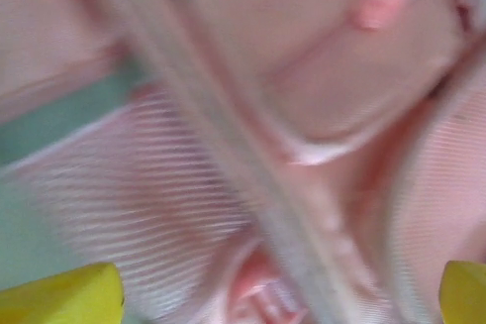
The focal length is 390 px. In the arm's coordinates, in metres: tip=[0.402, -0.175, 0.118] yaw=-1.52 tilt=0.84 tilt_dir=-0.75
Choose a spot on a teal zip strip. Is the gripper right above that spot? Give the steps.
Teal zip strip: pixel (27, 135)
Going straight down, the gripper lands at: (180, 248)
Error right in the image ≈ -0.048 m
Error up in the image ≈ 0.038 m
Image right, in the arm's axes = (cos(yaw), sin(yaw)) = (cos(-1.52), sin(-1.52)) = (0.051, -0.999)
Image up, in the arm's axes = (-sin(yaw), cos(yaw)) = (0.999, 0.051)
Move = error right × image right + error up × image up = -0.048 × (0.051, -0.999) + 0.038 × (0.999, 0.051) = (0.036, 0.050) m
Target = tip + move = (0.402, -0.175) + (0.036, 0.050) = (0.438, -0.125) m
Distance to move = √(0.036² + 0.050²) = 0.062 m
Lined up (within 0.02 m)? 0.062 ≥ 0.02, so no
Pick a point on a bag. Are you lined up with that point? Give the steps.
Bag: pixel (354, 90)
Going straight down, the gripper lands at: (180, 248)
Error right in the image ≈ 0.058 m
Error up in the image ≈ 0.058 m
Image right, in the arm's axes = (cos(yaw), sin(yaw)) = (cos(-1.52), sin(-1.52)) = (0.051, -0.999)
Image up, in the arm's axes = (-sin(yaw), cos(yaw)) = (0.999, 0.051)
Move = error right × image right + error up × image up = 0.058 × (0.051, -0.999) + 0.058 × (0.999, 0.051) = (0.061, -0.055) m
Target = tip + move = (0.402, -0.175) + (0.061, -0.055) = (0.463, -0.230) m
Distance to move = √(0.061² + (-0.055)²) = 0.082 m
Lined up (within 0.02 m)? 0.082 ≥ 0.02, so no
